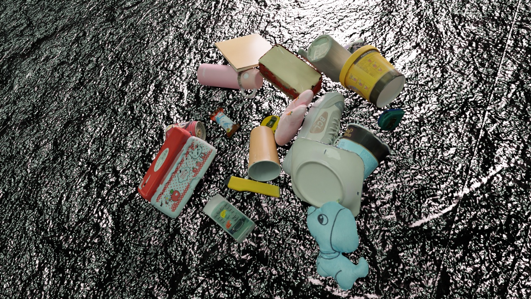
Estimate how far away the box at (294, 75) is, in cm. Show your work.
Opposite edges: (264, 54), (316, 93)
Real size ≈ 17.1 cm
Apparent size = √((316 − 264)² + (93 − 54)²) = 65 px
Focal length ≈ 380 px
Depth = focal length × real size ÷ apparent size = 380 × 17.1 ÷ 65 = 100.0 cm
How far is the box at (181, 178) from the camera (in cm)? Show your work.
Opposite edges: (196, 137), (156, 208)
Real size ≈ 20.4 cm
Apparent size = √((196 − 156)² + (208 − 137)²) = 81 px
Depth = focal length × real size ÷ apparent size = 380 × 20.4 ÷ 81 = 95.7 cm
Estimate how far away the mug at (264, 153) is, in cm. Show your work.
Opposite edges: (264, 125), (264, 181)
Real size ≈ 13.5 cm
Apparent size = 181 − 125 = 56 px
Depth = focal length × real size ÷ apparent size = 380 × 13.5 ÷ 56 = 91.6 cm
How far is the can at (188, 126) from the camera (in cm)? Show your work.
Opposite edges: (165, 130), (205, 130)
Real size ≈ 11.1 cm
Apparent size = 205 − 165 = 40 px
Depth = focal length × real size ÷ apparent size = 380 × 11.1 ÷ 40 = 105.5 cm
